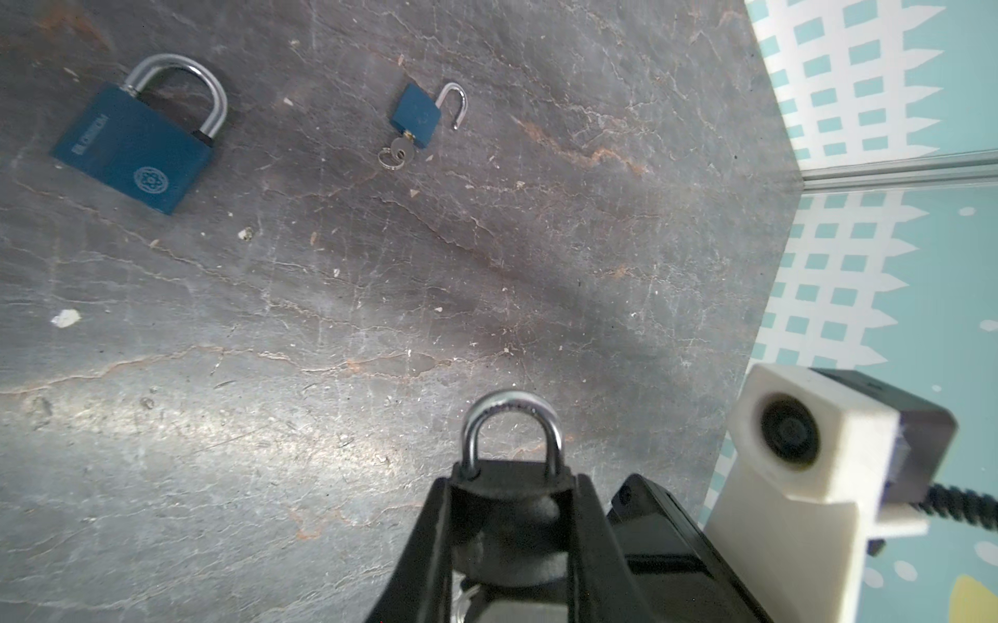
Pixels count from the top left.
Query: Between the held padlock @ (510,403) and the large padlock @ (134,151), which is at greater depth?
Result: The large padlock.
Query: What depth would a depth sensor at the camera report for the small padlock @ (415,115)? No need to be exact.
Result: 21cm.
Query: distance from camera to the ringed key? No need to be exact.
Result: 22cm.
Query: How far do you reckon the held padlock @ (510,403) is from the large padlock @ (134,151)? No need to be exact.
Result: 18cm.
Query: Looking at this picture, how long is the large padlock @ (134,151)? No need to be exact.
Result: 6cm.
